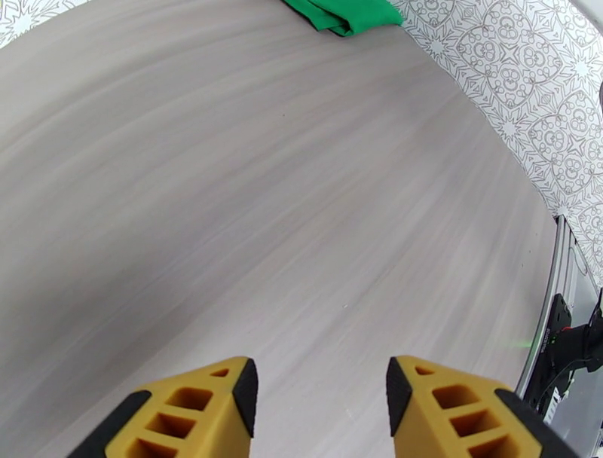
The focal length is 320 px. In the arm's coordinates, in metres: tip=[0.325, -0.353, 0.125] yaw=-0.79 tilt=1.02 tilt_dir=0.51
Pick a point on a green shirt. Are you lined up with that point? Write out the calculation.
Green shirt: pixel (344, 12)
Going straight down, the gripper lands at: (240, 374)
Offset right in the picture ≈ 0.074 m
Offset up in the picture ≈ 0.432 m
Picture right, in the arm's axes = (cos(yaw), sin(yaw)) = (cos(-0.79), sin(-0.79)) = (0.704, -0.710)
Picture up, in the arm's axes = (-sin(yaw), cos(yaw)) = (0.710, 0.704)
Move = offset right * picture right + offset up * picture up = 0.074 * (0.704, -0.710) + 0.432 * (0.710, 0.704) = (0.359, 0.252) m
Goal = tip + move = (0.325, -0.353) + (0.359, 0.252) = (0.684, -0.101) m
Distance to move = sqrt(0.359^2 + 0.252^2) = 0.439 m
Lined up (within 0.02 m)? 0.439 >= 0.02, so no
